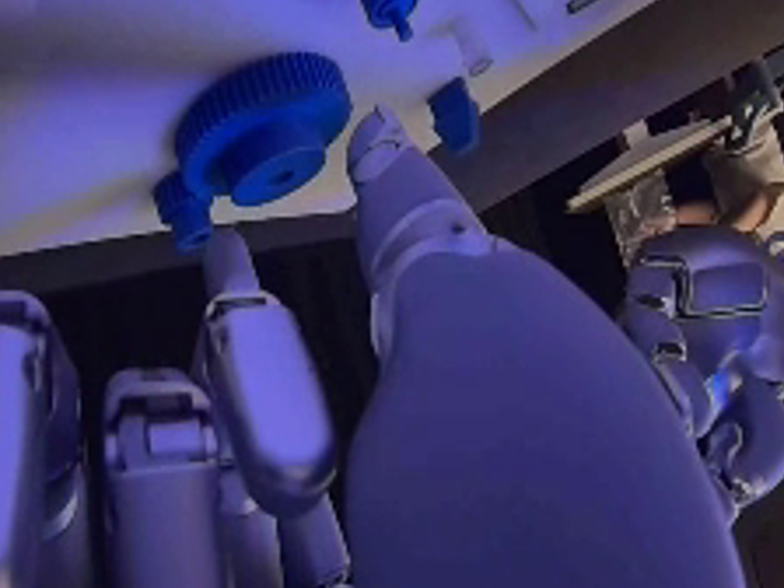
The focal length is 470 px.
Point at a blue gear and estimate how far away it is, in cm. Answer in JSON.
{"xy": [264, 131], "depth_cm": 13.7}
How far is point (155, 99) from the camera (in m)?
0.118
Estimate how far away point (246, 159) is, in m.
0.139
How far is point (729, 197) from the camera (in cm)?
135.4
